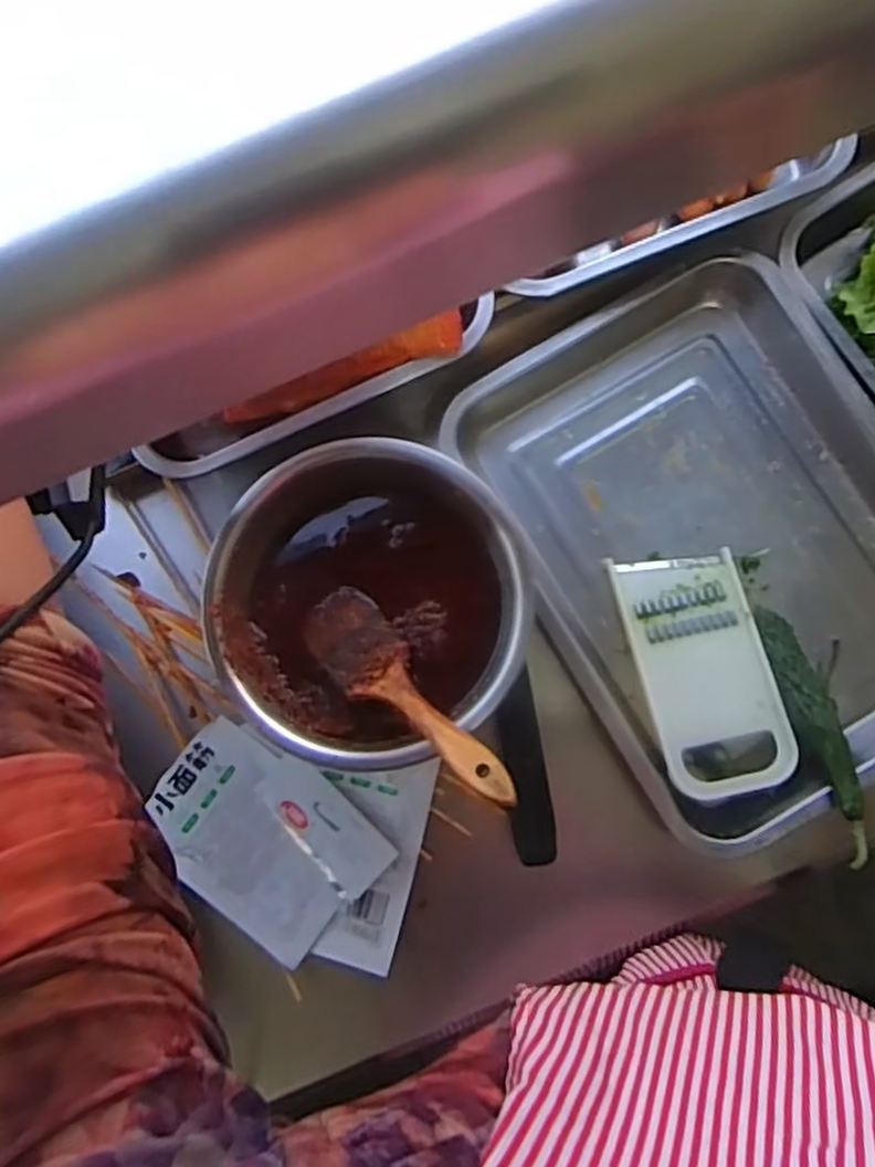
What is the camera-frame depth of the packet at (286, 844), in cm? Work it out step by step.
Opposite edges: (187, 745), (355, 900)
Real size across the line of sight ≈ 15.1 cm
Size in pixels = sqrt((355 - 187)^2 + (900 - 745)^2) = 229 px
Focal length ≈ 810 px
Distance from the camera = focal length * real size / size in pixels = 810 * 15.1 / 229 = 53.4 cm
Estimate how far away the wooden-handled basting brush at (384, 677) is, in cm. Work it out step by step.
Opposite edges: (329, 594), (506, 807)
Real size across the line of sight ≈ 16.5 cm
Size in pixels = sqrt((506 - 329)^2 + (807 - 594)^2) = 277 px
Distance from the camera = focal length * real size / size in pixels = 810 * 16.5 / 277 = 48.2 cm
